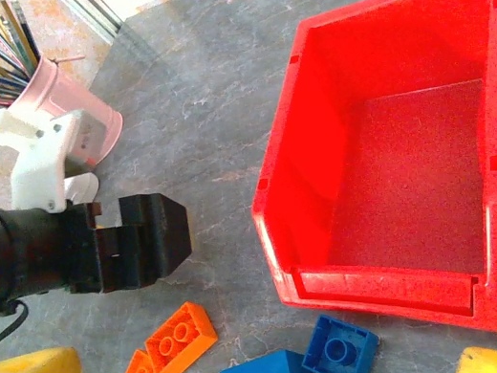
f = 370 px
If you sort the chunkier orange lego brick seen at (185, 336) and the blue lego seen at (341, 352) by x ascending, which is at index 0, the chunkier orange lego brick seen at (185, 336) or the blue lego seen at (341, 352)?
(1) the chunkier orange lego brick
(2) the blue lego
Answer:
(1) the chunkier orange lego brick
If tape were laid horizontally from the left edge of the picture, which would it reach using less tape, the chunkier orange lego brick seen at (185, 336) or the blue lego seen at (341, 352)?
(1) the blue lego
(2) the chunkier orange lego brick
Answer:
(2) the chunkier orange lego brick
